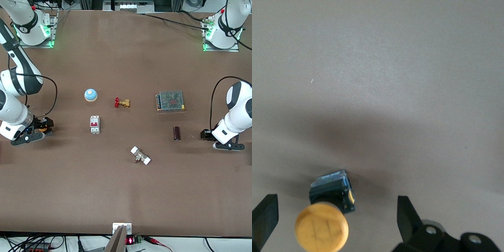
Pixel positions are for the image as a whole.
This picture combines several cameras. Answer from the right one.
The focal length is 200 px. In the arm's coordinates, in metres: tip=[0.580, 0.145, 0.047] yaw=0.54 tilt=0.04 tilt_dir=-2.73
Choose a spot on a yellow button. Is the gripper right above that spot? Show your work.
Yellow button: at (321, 227)
Where the gripper would land: (339, 200)
Gap right in the picture ≈ -0.010 m
Gap up in the picture ≈ -0.008 m
Picture right, in the arm's axes = (cos(yaw), sin(yaw)) = (cos(0.54), sin(0.54)) = (0.858, 0.514)
Picture up, in the arm's axes = (-sin(yaw), cos(yaw)) = (-0.514, 0.858)
Move = gap right · picture right + gap up · picture up = -0.010 · (0.858, 0.514) + (-0.008) · (-0.514, 0.858) = (-0.004, -0.012) m
New position = tip + move = (0.580, 0.145) + (-0.004, -0.012) = (0.576, 0.133) m
Length of the move = √((-0.004)² + (-0.012)²) = 0.013 m
Lined up (within 0.02 m)? 0.013 < 0.02, so yes
